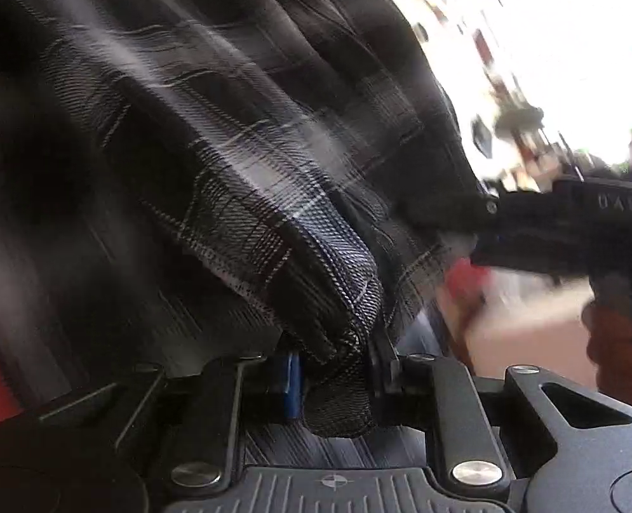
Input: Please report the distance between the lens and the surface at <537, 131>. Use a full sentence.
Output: The z-distance from the camera to the surface at <537, 131> is 5 feet.
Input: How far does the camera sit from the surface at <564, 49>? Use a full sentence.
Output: The surface at <564, 49> lies at roughly 7 feet from the camera.
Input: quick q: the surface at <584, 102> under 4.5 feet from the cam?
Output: No
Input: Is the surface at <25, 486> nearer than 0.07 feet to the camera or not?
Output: No
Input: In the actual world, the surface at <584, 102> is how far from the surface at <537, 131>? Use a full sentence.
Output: The distance separating the surface at <584, 102> and the surface at <537, 131> is roughly 3 feet.
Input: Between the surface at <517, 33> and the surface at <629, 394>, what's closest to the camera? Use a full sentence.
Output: The nearer to the camera, of the surface at <517, 33> and the surface at <629, 394>, is the surface at <629, 394>.
